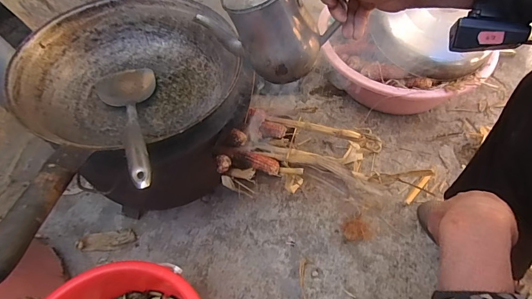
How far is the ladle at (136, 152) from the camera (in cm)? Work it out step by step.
Opposite edges: (105, 76), (150, 185)
Actual size ~ 17.1 cm
Size in pixels = sqrt((150 - 105)**2 + (185 - 76)**2) = 118 px
Focal length ~ 340 px
Distance = focal length * actual size / size in pixels = 340 * 17.1 / 118 = 49.3 cm
